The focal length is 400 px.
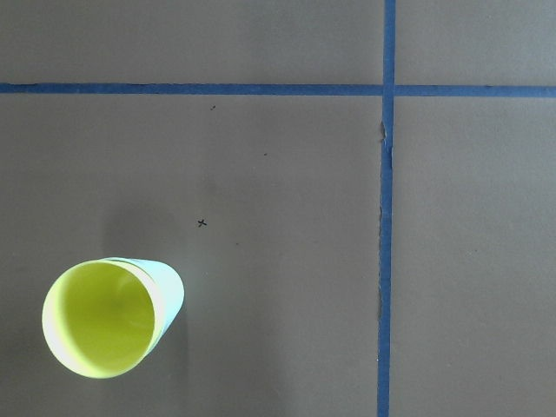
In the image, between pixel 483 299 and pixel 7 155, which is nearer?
pixel 483 299

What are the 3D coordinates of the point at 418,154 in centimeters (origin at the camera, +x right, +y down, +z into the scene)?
(12.4, -4.7, 35.9)

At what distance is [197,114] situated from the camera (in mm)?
369

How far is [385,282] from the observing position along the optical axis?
0.355 m

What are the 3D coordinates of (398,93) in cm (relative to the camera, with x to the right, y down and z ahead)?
(10.7, -10.2, 36.2)

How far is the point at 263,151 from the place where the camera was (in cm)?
36.4

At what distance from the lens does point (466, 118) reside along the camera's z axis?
358 mm

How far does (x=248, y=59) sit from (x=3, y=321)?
12.98 inches

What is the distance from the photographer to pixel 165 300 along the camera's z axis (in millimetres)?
292

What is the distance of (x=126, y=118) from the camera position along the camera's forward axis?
1.218ft

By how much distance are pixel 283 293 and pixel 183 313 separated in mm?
92

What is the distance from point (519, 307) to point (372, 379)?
14.3 cm

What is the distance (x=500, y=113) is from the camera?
35.7 cm

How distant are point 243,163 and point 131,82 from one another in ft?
0.426

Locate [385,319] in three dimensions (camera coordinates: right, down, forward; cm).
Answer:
(9.3, 9.9, 35.4)

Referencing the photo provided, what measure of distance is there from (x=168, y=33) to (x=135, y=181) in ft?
0.462

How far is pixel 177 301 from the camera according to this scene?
33.7 cm

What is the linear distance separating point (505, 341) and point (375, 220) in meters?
0.153

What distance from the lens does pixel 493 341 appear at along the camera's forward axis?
34.9cm
